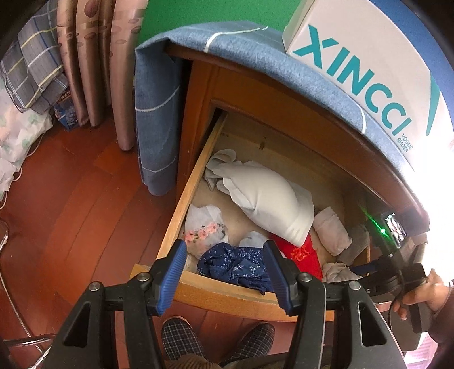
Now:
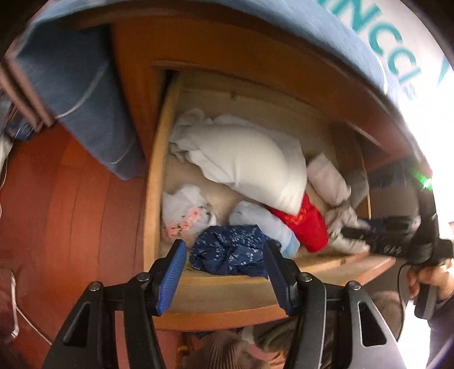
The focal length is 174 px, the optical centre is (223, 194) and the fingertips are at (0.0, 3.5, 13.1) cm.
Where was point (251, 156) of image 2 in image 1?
[271, 191]
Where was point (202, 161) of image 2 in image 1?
[231, 187]
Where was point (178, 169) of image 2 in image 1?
[206, 194]
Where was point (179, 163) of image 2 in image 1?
[208, 189]
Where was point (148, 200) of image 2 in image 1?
[178, 204]
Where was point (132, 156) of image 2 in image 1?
[168, 174]
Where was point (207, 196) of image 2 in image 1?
[225, 222]
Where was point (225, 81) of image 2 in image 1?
[258, 132]
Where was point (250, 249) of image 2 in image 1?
[254, 264]
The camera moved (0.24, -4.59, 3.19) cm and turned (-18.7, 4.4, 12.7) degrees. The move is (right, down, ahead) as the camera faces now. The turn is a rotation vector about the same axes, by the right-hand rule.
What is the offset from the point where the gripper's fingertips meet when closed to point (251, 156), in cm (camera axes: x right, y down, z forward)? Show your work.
In image 1: (271, 191)
Lens distortion: small
Corrected for the turn = (271, 191) rotated by (18.7, -4.4, -12.7) degrees = (251, 123)
Shift in y = 123 - 156 = -33 px
Pixels from centre = 123 - 194 = -71 px
Depth = (focal length × move down - pixels from centre × move ahead) / shift = (174 × (-4.59) - (-71) × 3.19) / (-33) = (-798.66 - (-226.49)) / (-33) = -572.17 / (-33) = 17.3 cm
Right of the camera = (x - centre x) × depth / focal length = (251 - 223) × 17.3 / 174 = 2.8 cm
Down from the camera = (y - centre y) × depth / focal length = (156 - 194) × 17.3 / 174 = -3.8 cm
From the fingertips = (right, down, depth) - fingertips = (2.8, -3.8, 17.3) - (0.0, 3.5, 13.1) = (2.8, -7.3, 4.2) cm
Between the fingers? no
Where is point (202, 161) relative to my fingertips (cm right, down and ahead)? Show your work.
In image 1: (231, 187)
Lens distortion: small
Corrected for the turn = (231, 187) rotated by (18.7, -4.4, -12.7) degrees = (209, 127)
Shift in y = 127 - 161 = -34 px
Pixels from centre = 127 - 194 = -67 px
Depth = (focal length × move down - pixels from centre × move ahead) / shift = (174 × (-4.59) - (-67) × 3.19) / (-34) = (-798.66 - (-213.73)) / (-34) = -584.93 / (-34) = 17.2 cm
Right of the camera = (x - centre x) × depth / focal length = (202 - 223) × 17.2 / 174 = -2.1 cm
Down from the camera = (y - centre y) × depth / focal length = (161 - 194) × 17.2 / 174 = -3.3 cm
From the fingertips = (right, down, depth) - fingertips = (-2.1, -3.3, 17.2) - (0.0, 3.5, 13.1) = (-2.1, -6.8, 4.1) cm
Between the fingers? no
